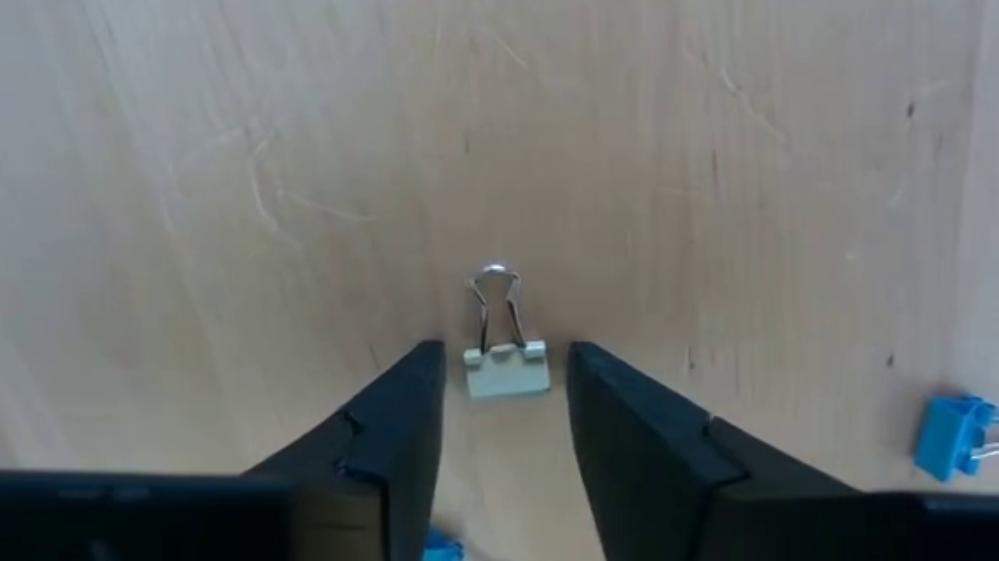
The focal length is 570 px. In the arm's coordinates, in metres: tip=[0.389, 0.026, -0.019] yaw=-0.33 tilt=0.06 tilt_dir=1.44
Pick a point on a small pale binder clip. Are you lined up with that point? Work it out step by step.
Small pale binder clip: at (504, 370)
Where the gripper would land: (498, 368)
Offset right in the picture ≈ 0.000 m
Offset up in the picture ≈ 0.005 m
Picture right, in the arm's axes = (cos(yaw), sin(yaw)) = (cos(-0.33), sin(-0.33)) = (0.946, -0.324)
Picture up, in the arm's axes = (-sin(yaw), cos(yaw)) = (0.324, 0.946)
Move = offset right × picture right + offset up × picture up = 0.000 × (0.946, -0.324) + 0.005 × (0.324, 0.946) = (0.002, 0.005) m
Target = tip + move = (0.389, 0.026) + (0.002, 0.005) = (0.391, 0.031) m
Length of the move = √(0.002² + 0.005²) = 0.005 m
Lined up (within 0.02 m)? 0.005 < 0.02, so yes
